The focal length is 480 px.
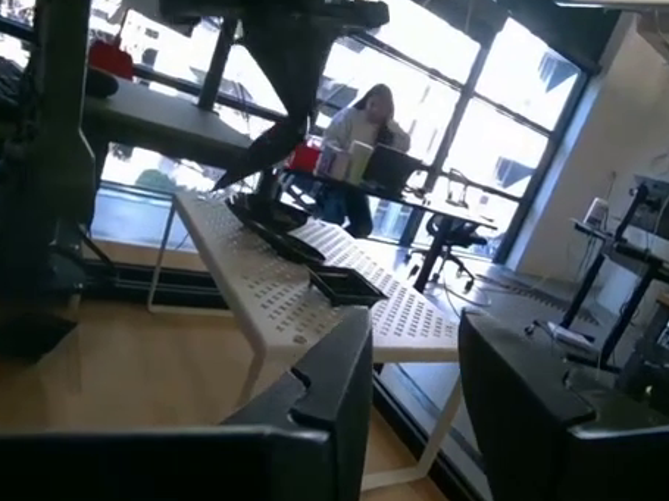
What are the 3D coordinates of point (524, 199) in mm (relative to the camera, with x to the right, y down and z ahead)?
(1947, -528, 4750)

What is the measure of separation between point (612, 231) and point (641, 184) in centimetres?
35.5

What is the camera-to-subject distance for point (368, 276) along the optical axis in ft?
1.716

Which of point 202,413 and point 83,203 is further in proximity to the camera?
point 83,203

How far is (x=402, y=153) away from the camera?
8.907 feet

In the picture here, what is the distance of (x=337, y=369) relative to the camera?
7.5cm

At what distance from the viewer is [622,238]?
3004 millimetres

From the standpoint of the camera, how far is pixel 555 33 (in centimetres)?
400.4

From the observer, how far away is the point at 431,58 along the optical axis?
3.701 meters

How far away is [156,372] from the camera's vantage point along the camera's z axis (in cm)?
50.3

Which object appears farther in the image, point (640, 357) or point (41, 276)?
point (640, 357)

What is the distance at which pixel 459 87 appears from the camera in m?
3.917

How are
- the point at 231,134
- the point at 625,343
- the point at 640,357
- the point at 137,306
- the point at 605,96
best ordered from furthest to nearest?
the point at 605,96, the point at 625,343, the point at 640,357, the point at 231,134, the point at 137,306

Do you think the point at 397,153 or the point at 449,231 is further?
the point at 449,231

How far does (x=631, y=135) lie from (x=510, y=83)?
58.42 inches

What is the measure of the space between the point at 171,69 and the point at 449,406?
317.9 cm

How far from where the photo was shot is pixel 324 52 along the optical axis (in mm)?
372

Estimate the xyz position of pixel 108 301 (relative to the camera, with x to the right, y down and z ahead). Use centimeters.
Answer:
(-26.9, 6.2, 59.6)

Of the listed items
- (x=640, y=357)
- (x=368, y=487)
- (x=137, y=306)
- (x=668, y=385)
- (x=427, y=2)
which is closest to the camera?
(x=368, y=487)

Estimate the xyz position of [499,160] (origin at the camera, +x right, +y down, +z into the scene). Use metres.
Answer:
(1.586, -0.862, 4.471)

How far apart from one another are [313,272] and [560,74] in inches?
187.64

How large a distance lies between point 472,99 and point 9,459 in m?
4.432

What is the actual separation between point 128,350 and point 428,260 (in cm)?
320.1
